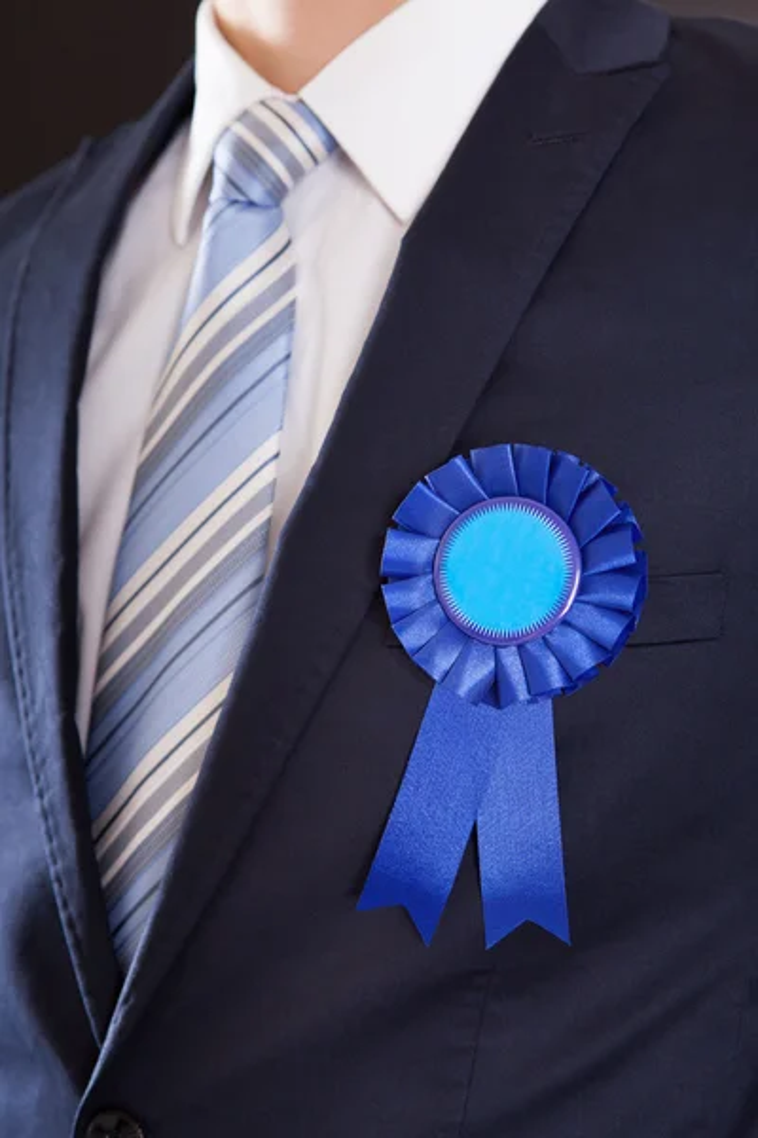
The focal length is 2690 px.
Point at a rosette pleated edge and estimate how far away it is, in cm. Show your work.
Pixel: (577, 626)
Opposite edges: (391, 619), (639, 533)
Size in the image = √((639 − 391)² + (619 − 533)²) = 262 px
True size ≈ 8.7 cm
Depth = focal length × true size ÷ size in the image = 2690 × 8.7 ÷ 262 = 89.3 cm
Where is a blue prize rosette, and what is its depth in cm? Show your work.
Pixel: (499, 670)
Opposite edges: (427, 943), (533, 446)
Size in the image = √((533 − 427)² + (943 − 446)²) = 508 px
True size ≈ 16.9 cm
Depth = focal length × true size ÷ size in the image = 2690 × 16.9 ÷ 508 = 89.5 cm
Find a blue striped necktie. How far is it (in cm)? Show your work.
Pixel: (194, 516)
Opposite edges: (118, 956), (277, 99)
Size in the image = √((277 − 118)² + (956 − 99)²) = 872 px
True size ≈ 30.9 cm
Depth = focal length × true size ÷ size in the image = 2690 × 30.9 ÷ 872 = 95.3 cm
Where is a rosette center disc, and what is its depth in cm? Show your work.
Pixel: (508, 571)
Opposite edges: (461, 628), (552, 511)
Size in the image = √((552 − 461)² + (628 − 511)²) = 148 px
True size ≈ 5.0 cm
Depth = focal length × true size ÷ size in the image = 2690 × 5.0 ÷ 148 = 90.9 cm
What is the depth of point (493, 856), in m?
0.90
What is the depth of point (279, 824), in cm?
90.4
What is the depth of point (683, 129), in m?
0.93
